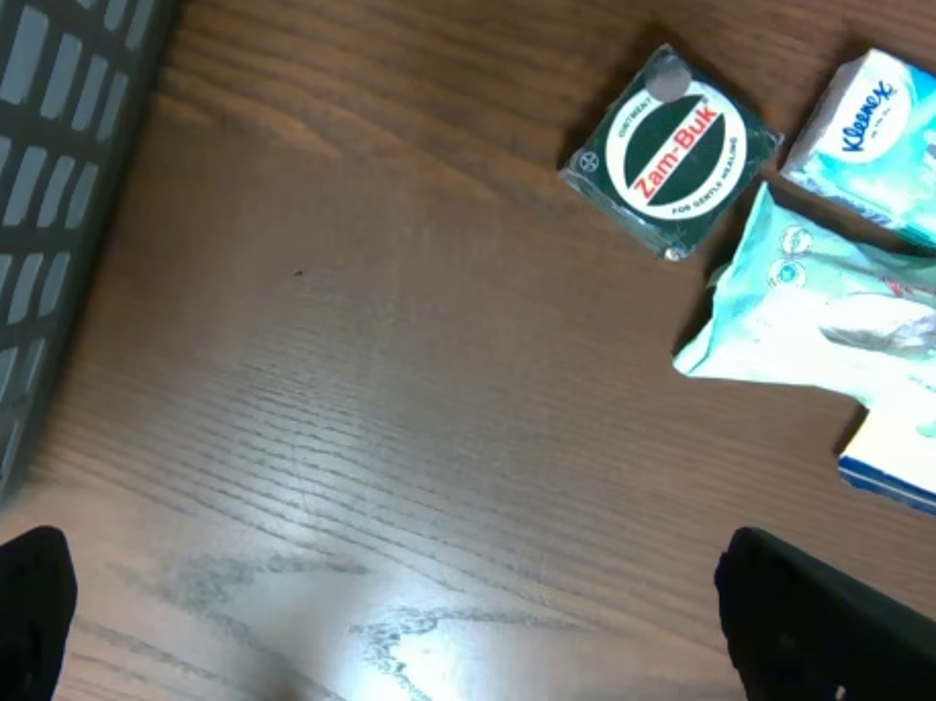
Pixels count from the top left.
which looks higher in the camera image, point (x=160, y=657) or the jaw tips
The jaw tips
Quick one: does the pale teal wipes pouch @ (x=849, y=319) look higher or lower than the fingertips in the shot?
Higher
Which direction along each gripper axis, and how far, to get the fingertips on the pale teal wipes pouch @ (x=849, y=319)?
Right by 18.1 centimeters, down by 3.7 centimeters, forward by 16.4 centimeters
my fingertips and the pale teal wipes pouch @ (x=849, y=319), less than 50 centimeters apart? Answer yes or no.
Yes
